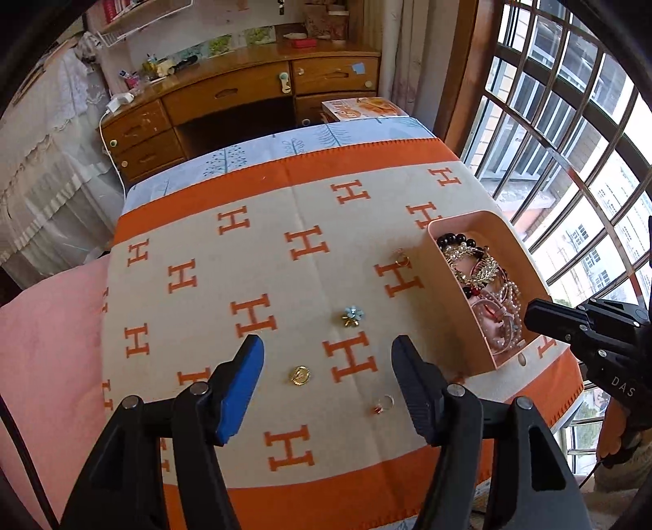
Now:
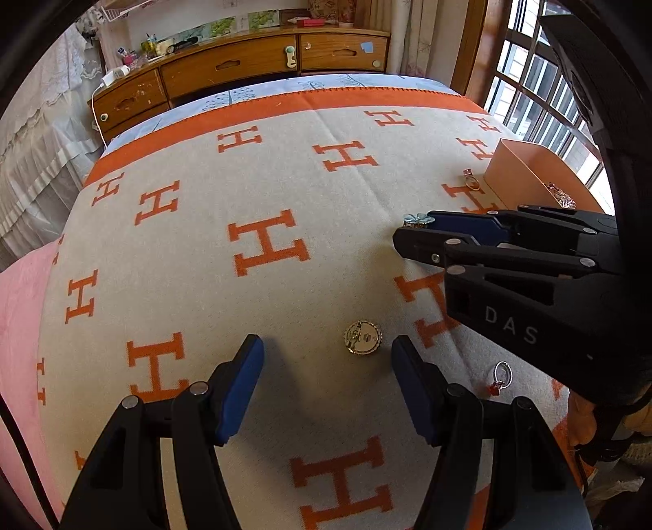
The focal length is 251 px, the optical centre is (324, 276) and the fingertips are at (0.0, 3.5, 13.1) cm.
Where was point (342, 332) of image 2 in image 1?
[290, 373]
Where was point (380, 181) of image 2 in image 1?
[327, 268]
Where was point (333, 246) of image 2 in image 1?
[290, 321]
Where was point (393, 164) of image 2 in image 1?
[341, 248]
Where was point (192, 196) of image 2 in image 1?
[205, 275]
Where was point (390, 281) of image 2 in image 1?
[320, 344]
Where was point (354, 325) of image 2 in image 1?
[296, 369]
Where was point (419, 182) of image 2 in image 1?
[357, 265]
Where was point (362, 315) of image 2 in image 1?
[301, 363]
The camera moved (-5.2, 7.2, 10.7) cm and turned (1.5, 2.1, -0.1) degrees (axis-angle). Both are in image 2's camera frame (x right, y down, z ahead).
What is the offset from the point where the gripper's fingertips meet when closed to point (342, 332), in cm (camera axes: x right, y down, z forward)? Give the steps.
Same point in image 1: (290, 373)
Lens distortion: too large to triangulate
Depth by eye ≈ 12.8 cm
Right of the camera = (x - centre x) × depth / focal length = (342 - 324) × 12.8 / 251 = 0.9 cm
Down from the camera = (y - centre y) × depth / focal length = (332 - 276) × 12.8 / 251 = 2.9 cm
From the fingertips = (right, down, depth) - fingertips = (0.9, 2.9, 12.8) - (0.0, 3.5, 13.1) = (0.9, -0.6, -0.3) cm
Between the fingers? yes
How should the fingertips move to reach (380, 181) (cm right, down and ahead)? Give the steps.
Same point in image 1: (327, 268)
Lens distortion: small
With the camera's turn undone = (327, 268) rotated by (-1.5, -2.1, 0.1) degrees = (318, 275)
Disparity in y = 275 - 181 = 94 px
Pixels from centre = 275 - 276 = -1 px
Depth = (focal length × move down - pixels from centre × move ahead) / disparity = (251 × 7.2 - (-1) × 10.7) / 94 = (1807.2 - (-10.7)) / 94 = 1817.9 / 94 = 19.3 cm
Right of the camera ≈ 4.6 cm
Down from the camera ≈ -7.9 cm
From the fingertips = (right, down, depth) - fingertips = (4.6, -7.9, 19.3) - (0.0, 3.5, 13.1) = (4.6, -11.4, 6.2) cm
Between the fingers? no
